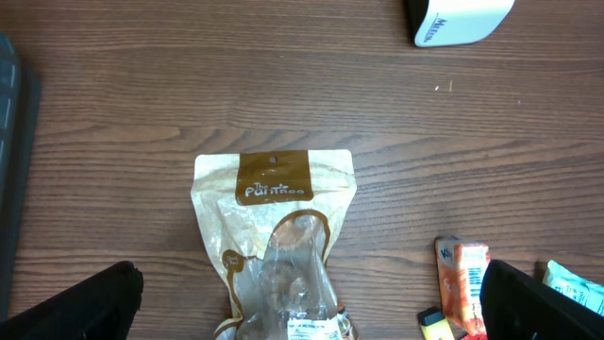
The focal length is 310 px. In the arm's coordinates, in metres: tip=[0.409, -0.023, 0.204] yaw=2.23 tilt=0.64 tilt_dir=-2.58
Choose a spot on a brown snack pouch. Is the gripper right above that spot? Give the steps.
Brown snack pouch: at (271, 197)
Going straight down, the gripper lands at: (285, 244)
Offset right in the image ≈ -0.014 m
Offset up in the image ≈ 0.040 m
Image right, in the arm's axes = (cos(yaw), sin(yaw)) = (cos(2.23), sin(2.23)) = (-0.612, 0.790)
Image up, in the arm's axes = (-sin(yaw), cos(yaw)) = (-0.790, -0.612)
Move = offset right · image right + offset up · image up = -0.014 · (-0.612, 0.790) + 0.040 · (-0.790, -0.612) = (-0.023, -0.036) m
New position = tip + move = (0.409, -0.023) + (-0.023, -0.036) = (0.386, -0.059) m
Length of the move = √((-0.023)² + (-0.036)²) = 0.043 m
Lined up (within 0.02 m)? 0.043 ≥ 0.02, so no
